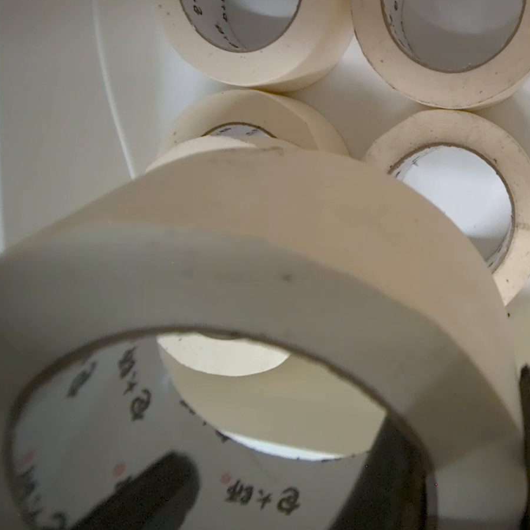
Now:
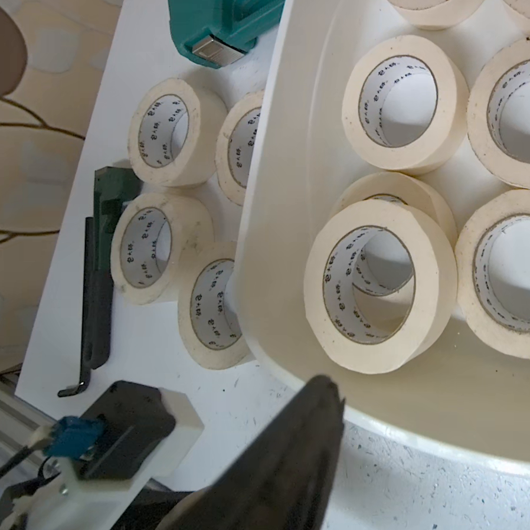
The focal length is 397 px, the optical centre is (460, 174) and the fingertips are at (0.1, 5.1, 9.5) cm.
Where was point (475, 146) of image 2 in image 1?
[368, 49]
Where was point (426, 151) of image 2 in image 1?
[294, 58]
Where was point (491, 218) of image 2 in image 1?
[396, 151]
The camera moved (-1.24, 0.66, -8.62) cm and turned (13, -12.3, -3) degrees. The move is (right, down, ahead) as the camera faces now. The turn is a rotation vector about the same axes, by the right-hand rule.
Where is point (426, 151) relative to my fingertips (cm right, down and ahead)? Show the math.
Match in image 1: (294, 58)
Lens distortion: small
With the camera's turn undone = (294, 58) rotated by (-13, 12.3, 3) degrees = (395, 150)
Shift in x = 395 - 426 = -31 px
Pixels from centre = 395 - 460 = -65 px
Depth = (focal length * move right - pixels from centre * move ahead) / shift = (397 * (-1.24) - (-65) * (-8.62)) / (-31) = (-492.28 - 560.3) / (-31) = -1052.58 / (-31) = 34.0 cm
Right of the camera: about -3.0 cm
Down from the camera: about -1.8 cm
Offset = (right, down, depth) - fingertips = (-3.0, -1.8, 34.0) - (0.1, 5.1, 9.5) = (-3.1, -6.9, 24.5) cm
If I closed now, would that point be between the fingertips? no
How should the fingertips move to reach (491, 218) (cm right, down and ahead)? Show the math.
Match in image 1: (396, 151)
Lens distortion: small, but non-square pixels can throw off triangulation
Estimated depth: about 31.0 cm
Right of the camera: about 2.4 cm
Down from the camera: about 3.2 cm
Offset = (right, down, depth) - fingertips = (2.4, 3.2, 31.0) - (0.1, 5.1, 9.5) = (2.3, -1.9, 21.5) cm
If I closed now, would that point be between the fingertips? no
